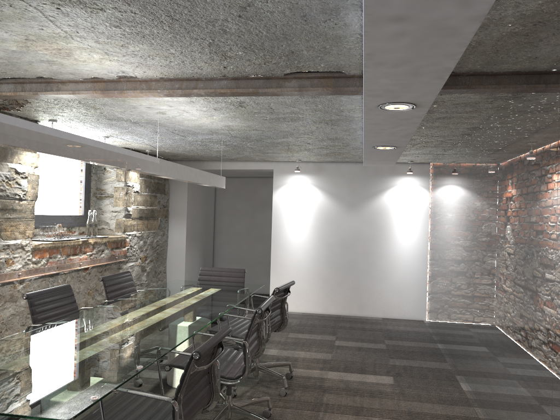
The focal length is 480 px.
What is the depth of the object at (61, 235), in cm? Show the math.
Endpoints: (54, 236), (71, 234)
Real size ≈ 17.2 cm
Size in the image = √((71 - 54)² + (236 - 234)²) = 17 px
Distance from the camera = focal length × real size / size in the image = 480 × 17.2 / 17 = 485.6 cm
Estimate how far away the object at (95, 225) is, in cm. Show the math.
Endpoints: (95, 210), (94, 236)
Real size ≈ 30.0 cm
Size in the image = √((95 - 94)² + (236 - 210)²) = 26 px
Distance from the camera = focal length × real size / size in the image = 480 × 30.0 / 26 = 553.8 cm
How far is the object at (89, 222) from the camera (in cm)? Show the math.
Endpoints: (90, 209), (88, 236)
Real size ≈ 29.2 cm
Size in the image = √((90 - 88)² + (236 - 209)²) = 27 px
Distance from the camera = focal length × real size / size in the image = 480 × 29.2 / 27 = 519.1 cm
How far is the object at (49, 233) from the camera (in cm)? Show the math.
Endpoints: (39, 233), (62, 231)
Real size ≈ 22.1 cm
Size in the image = √((62 - 39)² + (233 - 231)²) = 23 px
Distance from the camera = focal length × real size / size in the image = 480 × 22.1 / 23 = 461.2 cm
